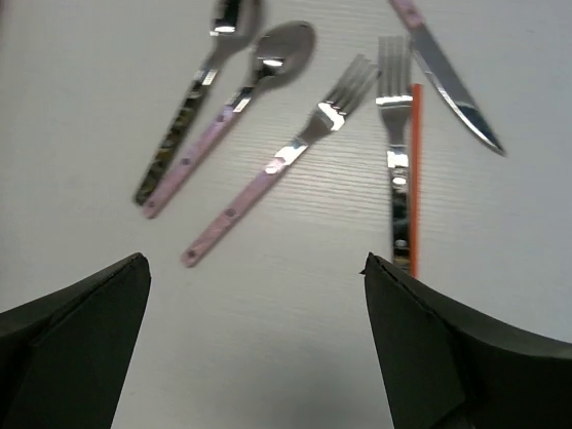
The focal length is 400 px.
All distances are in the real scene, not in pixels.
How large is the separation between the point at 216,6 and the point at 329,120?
135 mm

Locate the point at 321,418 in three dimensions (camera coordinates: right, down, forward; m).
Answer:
(0.027, 0.154, 0.301)

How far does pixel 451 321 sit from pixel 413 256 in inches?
8.76

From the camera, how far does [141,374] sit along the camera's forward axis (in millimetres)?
324

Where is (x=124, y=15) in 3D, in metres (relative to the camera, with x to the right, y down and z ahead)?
(-0.147, -0.182, 0.363)

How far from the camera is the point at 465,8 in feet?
1.052

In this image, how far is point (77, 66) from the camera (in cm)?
36.4

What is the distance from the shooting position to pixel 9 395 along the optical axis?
6.9 cm

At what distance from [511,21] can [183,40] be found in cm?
26.7

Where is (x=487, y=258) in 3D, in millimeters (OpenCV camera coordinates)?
(148, 32, 298)

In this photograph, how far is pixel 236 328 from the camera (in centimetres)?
31.8

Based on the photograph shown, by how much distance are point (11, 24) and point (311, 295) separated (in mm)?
383

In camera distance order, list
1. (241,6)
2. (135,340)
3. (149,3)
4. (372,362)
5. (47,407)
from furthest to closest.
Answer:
(149,3) > (241,6) > (372,362) > (135,340) > (47,407)

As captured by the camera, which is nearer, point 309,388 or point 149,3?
point 309,388

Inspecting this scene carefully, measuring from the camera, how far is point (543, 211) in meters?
0.296

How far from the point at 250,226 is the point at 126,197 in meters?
0.113

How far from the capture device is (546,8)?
0.312 meters

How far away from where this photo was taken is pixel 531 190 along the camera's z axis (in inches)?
11.78

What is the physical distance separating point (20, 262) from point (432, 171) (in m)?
0.362

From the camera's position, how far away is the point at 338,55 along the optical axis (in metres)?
0.331

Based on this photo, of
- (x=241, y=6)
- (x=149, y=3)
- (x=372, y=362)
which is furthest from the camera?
(x=149, y=3)

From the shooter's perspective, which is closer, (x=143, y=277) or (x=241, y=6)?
(x=143, y=277)
